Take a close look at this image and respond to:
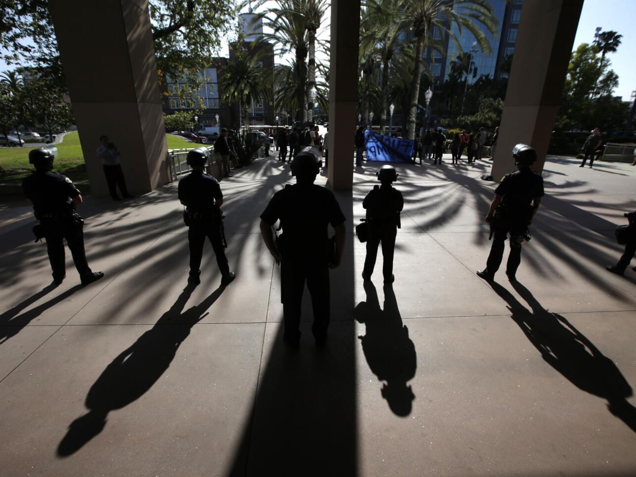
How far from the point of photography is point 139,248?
18.3 feet

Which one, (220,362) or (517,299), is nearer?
(220,362)

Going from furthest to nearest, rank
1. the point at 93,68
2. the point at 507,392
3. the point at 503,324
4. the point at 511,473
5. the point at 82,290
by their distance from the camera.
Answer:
the point at 93,68 → the point at 82,290 → the point at 503,324 → the point at 507,392 → the point at 511,473

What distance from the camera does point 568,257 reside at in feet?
17.4

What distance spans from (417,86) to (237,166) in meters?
12.8

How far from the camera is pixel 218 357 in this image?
3.04 meters

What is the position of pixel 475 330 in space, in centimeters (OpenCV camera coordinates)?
(168, 99, 347)

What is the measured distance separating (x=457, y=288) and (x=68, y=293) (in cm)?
516

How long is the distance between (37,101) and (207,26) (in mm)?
10677

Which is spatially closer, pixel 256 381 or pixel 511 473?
pixel 511 473

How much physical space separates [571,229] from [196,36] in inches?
674

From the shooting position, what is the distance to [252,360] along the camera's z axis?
9.87 ft

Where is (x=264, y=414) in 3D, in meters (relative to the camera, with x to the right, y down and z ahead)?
(-0.41, 1.35, 2.45)

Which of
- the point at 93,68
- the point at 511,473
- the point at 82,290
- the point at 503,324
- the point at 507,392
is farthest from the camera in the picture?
the point at 93,68

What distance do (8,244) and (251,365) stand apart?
592 centimetres

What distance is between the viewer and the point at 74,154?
19680 mm

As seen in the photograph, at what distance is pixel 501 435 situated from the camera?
7.53ft

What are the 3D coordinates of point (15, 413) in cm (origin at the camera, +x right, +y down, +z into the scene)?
(-234, 135, 244)

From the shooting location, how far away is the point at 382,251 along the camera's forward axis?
14.3ft

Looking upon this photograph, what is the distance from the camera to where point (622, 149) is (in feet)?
61.1

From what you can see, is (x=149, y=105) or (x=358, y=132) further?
(x=358, y=132)

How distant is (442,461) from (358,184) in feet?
30.6

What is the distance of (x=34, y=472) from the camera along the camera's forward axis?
2.02 meters
